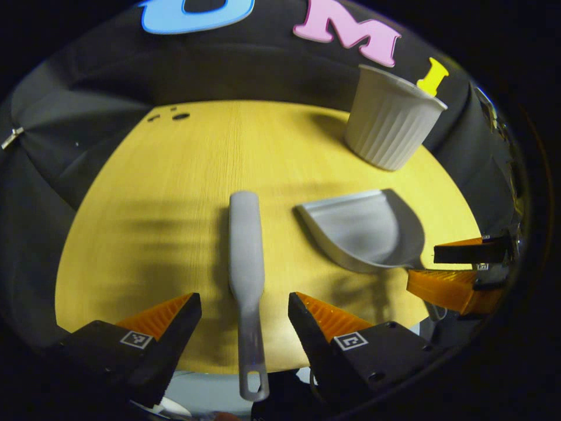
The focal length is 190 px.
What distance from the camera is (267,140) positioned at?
14.44 inches

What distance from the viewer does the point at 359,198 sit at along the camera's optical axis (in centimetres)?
29.6

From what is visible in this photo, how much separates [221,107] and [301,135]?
27.4 cm

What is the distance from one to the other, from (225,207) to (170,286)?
0.456 feet

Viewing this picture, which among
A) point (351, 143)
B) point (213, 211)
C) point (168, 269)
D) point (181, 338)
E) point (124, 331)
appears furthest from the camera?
point (351, 143)

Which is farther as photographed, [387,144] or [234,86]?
[234,86]

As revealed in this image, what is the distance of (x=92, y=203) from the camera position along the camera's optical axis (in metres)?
0.20

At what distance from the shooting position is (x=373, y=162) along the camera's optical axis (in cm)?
38.1

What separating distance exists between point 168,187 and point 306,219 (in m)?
0.22

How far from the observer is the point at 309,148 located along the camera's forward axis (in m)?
0.37

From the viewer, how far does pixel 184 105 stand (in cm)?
45.9

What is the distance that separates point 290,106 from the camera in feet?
1.68

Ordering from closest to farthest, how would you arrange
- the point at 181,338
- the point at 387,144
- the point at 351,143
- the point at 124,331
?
the point at 124,331 < the point at 181,338 < the point at 387,144 < the point at 351,143

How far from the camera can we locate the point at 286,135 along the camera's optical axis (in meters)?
0.39

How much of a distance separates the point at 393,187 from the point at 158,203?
1.453 ft

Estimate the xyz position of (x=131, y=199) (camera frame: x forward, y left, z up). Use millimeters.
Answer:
(225, 232, 22)

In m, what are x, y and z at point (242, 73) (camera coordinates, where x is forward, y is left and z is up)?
(0.389, 0.082, 0.446)

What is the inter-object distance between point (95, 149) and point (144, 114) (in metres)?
0.22

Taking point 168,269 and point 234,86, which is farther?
point 234,86

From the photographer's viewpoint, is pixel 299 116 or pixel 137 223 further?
pixel 299 116

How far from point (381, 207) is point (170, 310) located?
34.0cm

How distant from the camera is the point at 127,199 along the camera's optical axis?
22.4 centimetres

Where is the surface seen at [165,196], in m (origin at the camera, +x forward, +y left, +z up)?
(0.242, 0.171, 0.026)
